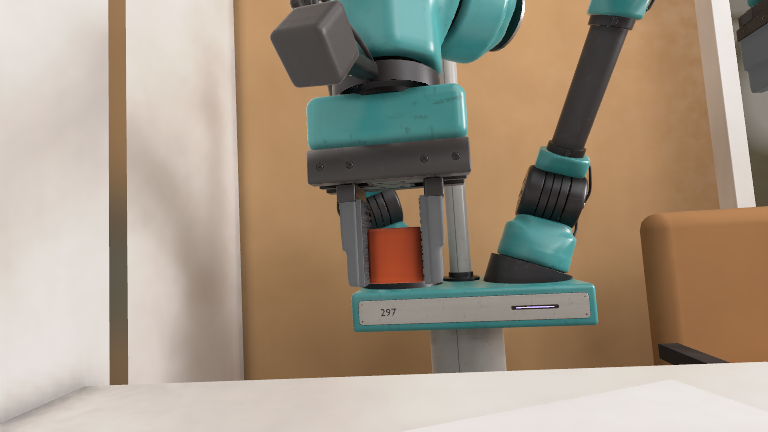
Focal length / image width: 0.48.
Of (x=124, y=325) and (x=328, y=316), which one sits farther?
(x=328, y=316)

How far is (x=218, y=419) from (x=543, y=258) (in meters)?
0.673

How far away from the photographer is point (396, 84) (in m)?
0.218

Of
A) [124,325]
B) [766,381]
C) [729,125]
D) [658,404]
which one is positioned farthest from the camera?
[729,125]

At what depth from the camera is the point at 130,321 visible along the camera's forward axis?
777mm

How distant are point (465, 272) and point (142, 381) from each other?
2.442ft

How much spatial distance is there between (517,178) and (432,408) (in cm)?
106.4

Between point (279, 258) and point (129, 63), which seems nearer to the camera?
point (129, 63)

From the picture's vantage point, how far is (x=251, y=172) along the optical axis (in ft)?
4.327

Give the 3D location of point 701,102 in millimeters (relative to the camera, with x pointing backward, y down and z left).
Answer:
(-1236, -370, -1036)

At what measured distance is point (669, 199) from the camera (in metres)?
1.221

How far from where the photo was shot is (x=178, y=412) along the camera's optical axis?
33.6 centimetres

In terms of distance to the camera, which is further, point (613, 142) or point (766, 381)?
point (613, 142)

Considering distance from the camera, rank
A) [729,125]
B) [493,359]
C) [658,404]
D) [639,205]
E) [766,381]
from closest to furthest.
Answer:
1. [658,404]
2. [766,381]
3. [493,359]
4. [729,125]
5. [639,205]

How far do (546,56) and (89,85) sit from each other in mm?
1281

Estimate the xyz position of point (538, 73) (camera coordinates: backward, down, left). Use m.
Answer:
(-1.278, -0.481, -0.521)

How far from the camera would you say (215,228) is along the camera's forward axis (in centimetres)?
114.3

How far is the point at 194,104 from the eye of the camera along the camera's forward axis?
3.507 feet

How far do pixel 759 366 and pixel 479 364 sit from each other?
1.637 ft

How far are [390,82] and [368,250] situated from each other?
0.100m

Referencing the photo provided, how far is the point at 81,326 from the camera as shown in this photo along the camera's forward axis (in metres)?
0.422

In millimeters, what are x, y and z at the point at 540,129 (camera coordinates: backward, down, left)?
(-1264, -289, -522)

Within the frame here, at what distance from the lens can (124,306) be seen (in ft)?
1.812
